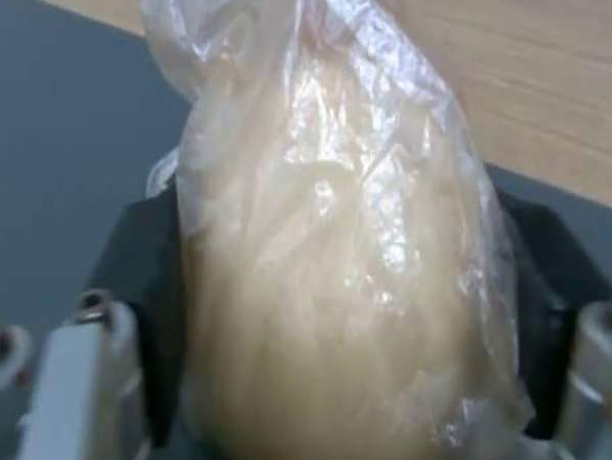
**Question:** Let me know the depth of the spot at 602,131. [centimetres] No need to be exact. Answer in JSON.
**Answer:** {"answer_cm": 20}

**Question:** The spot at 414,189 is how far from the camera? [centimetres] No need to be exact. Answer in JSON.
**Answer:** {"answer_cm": 9}

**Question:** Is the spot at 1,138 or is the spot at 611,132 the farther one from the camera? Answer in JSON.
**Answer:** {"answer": "spot at 611,132"}

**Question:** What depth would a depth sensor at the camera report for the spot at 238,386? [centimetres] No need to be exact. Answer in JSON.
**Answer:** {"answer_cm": 9}

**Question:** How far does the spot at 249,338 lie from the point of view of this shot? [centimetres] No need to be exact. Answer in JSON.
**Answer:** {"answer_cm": 9}

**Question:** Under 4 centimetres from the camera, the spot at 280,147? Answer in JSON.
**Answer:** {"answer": false}

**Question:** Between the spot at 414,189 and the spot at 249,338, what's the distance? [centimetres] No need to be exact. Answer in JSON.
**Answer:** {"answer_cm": 4}

